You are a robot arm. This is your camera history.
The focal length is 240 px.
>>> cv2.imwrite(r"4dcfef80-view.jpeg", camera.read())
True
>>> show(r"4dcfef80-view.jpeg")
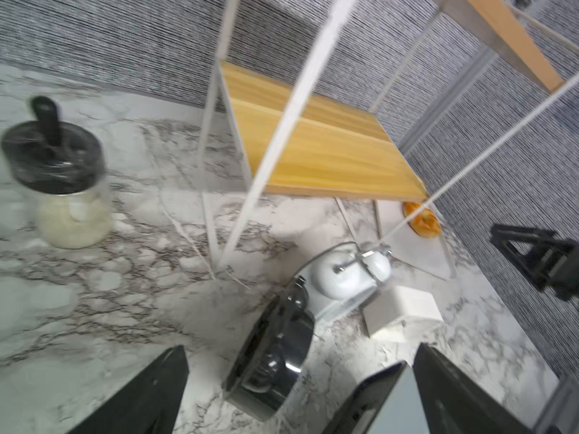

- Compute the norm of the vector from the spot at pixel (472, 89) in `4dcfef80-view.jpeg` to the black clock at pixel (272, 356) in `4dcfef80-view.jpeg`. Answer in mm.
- approx 898 millimetres
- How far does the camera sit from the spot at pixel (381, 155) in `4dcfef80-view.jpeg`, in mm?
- Looks like 348 millimetres.
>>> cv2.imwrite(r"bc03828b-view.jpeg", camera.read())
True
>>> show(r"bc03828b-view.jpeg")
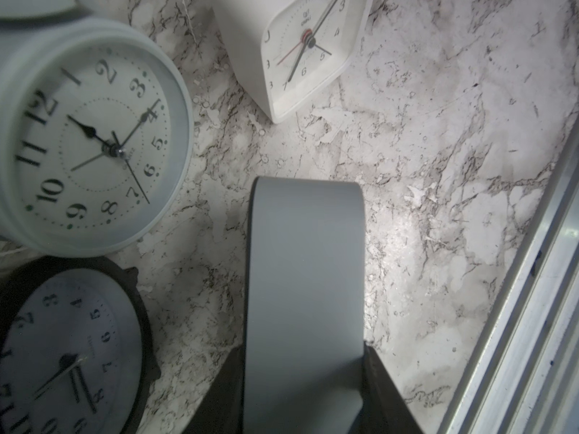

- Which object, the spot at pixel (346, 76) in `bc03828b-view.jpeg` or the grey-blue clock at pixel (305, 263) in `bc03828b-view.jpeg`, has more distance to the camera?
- The spot at pixel (346, 76) in `bc03828b-view.jpeg` is the more distant one.
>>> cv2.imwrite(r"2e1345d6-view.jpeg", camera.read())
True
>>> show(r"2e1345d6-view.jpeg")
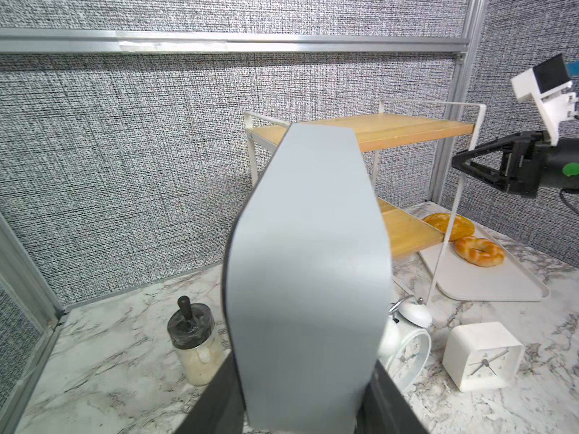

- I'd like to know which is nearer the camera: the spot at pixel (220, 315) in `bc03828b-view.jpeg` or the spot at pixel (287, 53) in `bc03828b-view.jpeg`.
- The spot at pixel (287, 53) in `bc03828b-view.jpeg` is nearer.
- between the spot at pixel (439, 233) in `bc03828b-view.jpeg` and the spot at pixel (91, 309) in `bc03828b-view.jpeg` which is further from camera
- The spot at pixel (439, 233) in `bc03828b-view.jpeg` is farther.
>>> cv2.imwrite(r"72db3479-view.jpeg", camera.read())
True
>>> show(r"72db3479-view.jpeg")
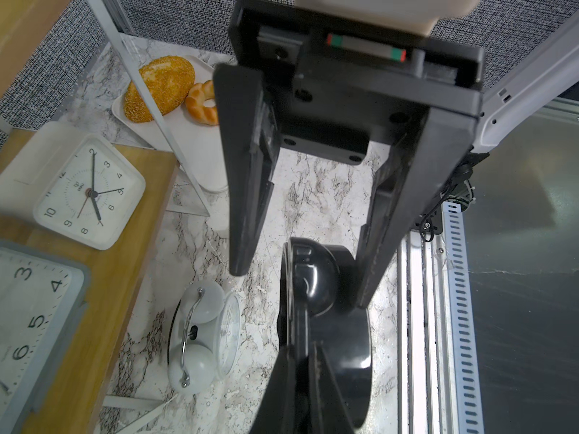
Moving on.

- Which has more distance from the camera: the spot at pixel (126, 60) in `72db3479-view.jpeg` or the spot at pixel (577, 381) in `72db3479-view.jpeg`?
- The spot at pixel (577, 381) in `72db3479-view.jpeg` is deeper.
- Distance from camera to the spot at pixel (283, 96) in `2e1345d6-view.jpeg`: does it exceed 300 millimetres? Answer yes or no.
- Yes.
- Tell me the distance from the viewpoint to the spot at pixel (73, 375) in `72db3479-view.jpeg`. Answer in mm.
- 213 millimetres from the camera.
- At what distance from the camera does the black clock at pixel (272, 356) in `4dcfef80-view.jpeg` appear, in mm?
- It's 182 millimetres away.
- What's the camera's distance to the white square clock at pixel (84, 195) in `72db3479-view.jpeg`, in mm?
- Roughly 218 millimetres.
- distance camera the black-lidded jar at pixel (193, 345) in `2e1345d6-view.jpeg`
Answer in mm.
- That's 345 millimetres.
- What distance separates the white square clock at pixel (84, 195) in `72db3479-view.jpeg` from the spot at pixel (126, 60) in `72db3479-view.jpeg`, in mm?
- Estimated: 112 millimetres.
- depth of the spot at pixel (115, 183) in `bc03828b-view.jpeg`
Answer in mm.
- Its depth is about 129 millimetres.
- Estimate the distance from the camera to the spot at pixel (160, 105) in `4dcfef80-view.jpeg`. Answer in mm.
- Estimated at 448 millimetres.
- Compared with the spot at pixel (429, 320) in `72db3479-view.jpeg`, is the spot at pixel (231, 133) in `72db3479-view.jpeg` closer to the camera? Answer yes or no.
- Yes.
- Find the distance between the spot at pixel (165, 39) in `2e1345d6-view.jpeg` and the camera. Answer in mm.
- Its depth is about 454 millimetres.
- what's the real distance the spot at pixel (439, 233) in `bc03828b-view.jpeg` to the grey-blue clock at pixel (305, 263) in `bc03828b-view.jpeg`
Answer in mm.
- I get 161 millimetres.
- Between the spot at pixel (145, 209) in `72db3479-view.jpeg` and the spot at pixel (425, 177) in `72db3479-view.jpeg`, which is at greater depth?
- The spot at pixel (145, 209) in `72db3479-view.jpeg` is further.
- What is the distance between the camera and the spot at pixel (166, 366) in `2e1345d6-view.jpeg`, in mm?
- 411 millimetres or so.
